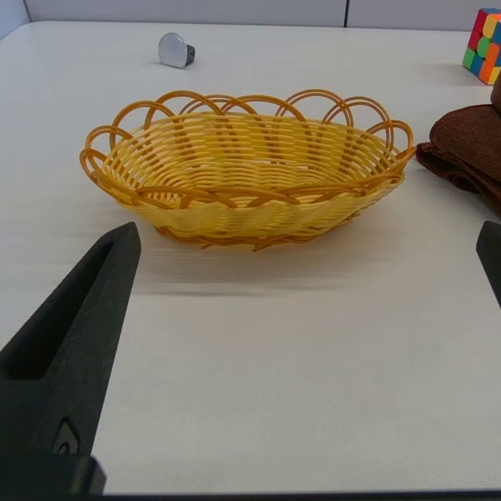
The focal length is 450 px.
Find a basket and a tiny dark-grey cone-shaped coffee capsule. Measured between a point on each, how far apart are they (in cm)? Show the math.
Basket: at (238, 176), depth ≈ 29.6 cm
Tiny dark-grey cone-shaped coffee capsule: at (177, 53), depth ≈ 45.8 cm
Gap in the image plane ≈ 17.4 cm
Depth gap = 45.8 − 29.6 = 16.2 cm
Total distance = √(gap in the image plane² + depth gap²) = √(17.4² + 16.2²) = 23.8 cm
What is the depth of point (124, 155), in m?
0.26
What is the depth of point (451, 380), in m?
0.20
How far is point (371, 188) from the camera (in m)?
0.23
